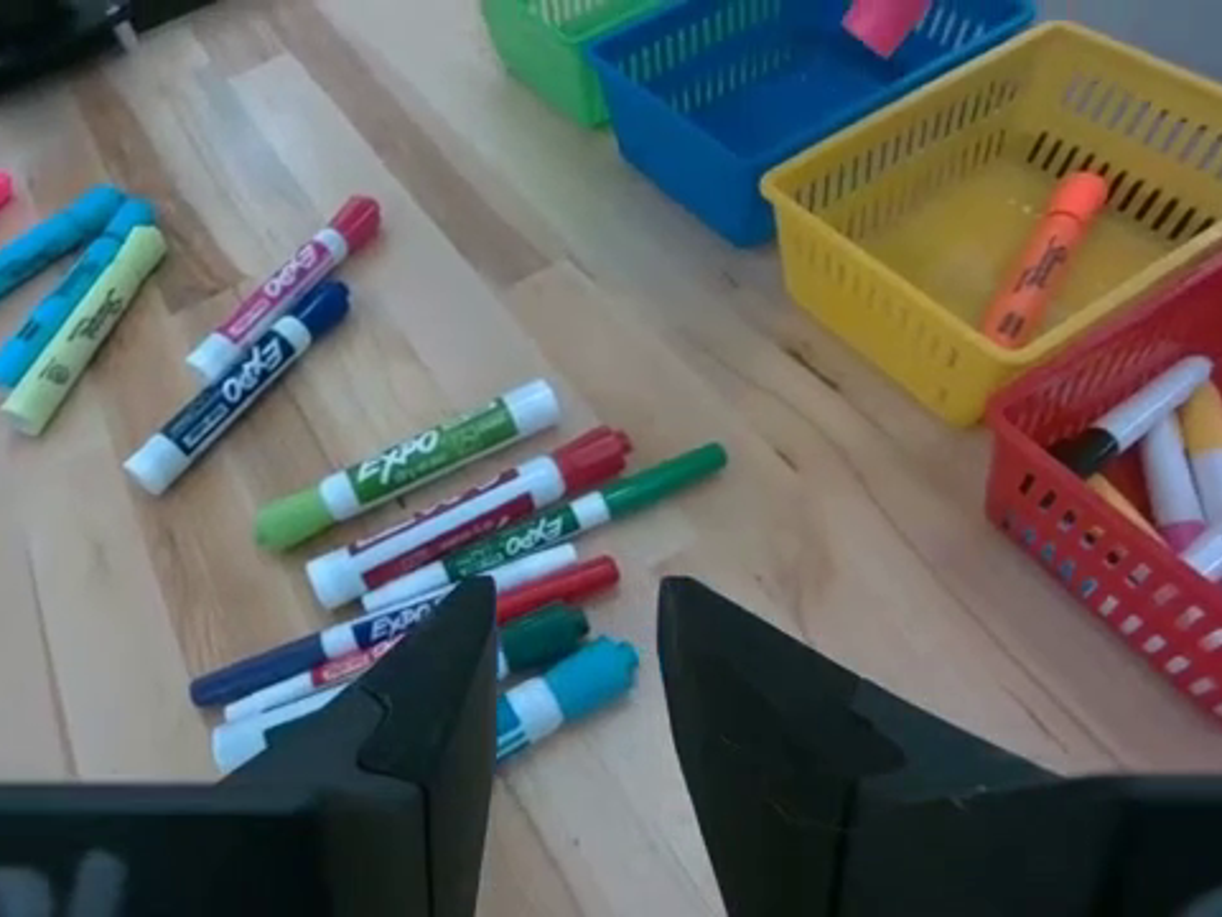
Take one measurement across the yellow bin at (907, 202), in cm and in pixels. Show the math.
Physical size ≈ 15.2 cm
Edges: (830, 327), (1187, 74)
Size in the image = sqrt((1187 - 830)^2 + (327 - 74)^2) = 438 px
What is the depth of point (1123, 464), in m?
0.270
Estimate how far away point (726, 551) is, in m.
0.282
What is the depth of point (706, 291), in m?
0.350
